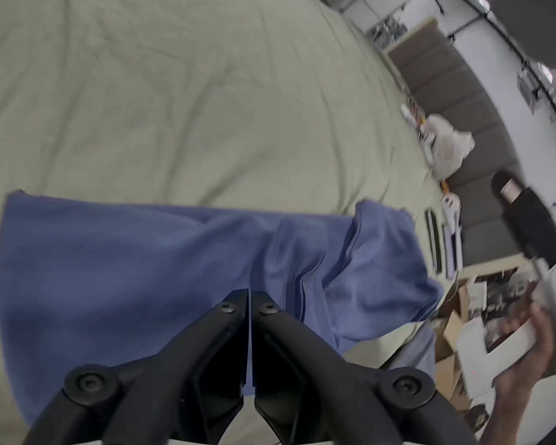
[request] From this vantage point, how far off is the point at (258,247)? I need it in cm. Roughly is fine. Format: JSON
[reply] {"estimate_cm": 17}
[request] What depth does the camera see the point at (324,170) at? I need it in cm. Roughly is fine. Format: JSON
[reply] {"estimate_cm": 25}
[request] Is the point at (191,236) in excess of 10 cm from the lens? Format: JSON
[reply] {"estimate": true}
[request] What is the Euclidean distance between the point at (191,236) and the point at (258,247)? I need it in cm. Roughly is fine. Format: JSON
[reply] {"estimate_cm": 5}
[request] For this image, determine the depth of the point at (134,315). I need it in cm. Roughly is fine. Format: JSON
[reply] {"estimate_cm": 12}
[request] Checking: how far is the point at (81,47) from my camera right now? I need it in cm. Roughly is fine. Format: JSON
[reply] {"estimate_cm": 10}
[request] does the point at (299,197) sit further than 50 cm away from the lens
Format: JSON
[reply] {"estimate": false}
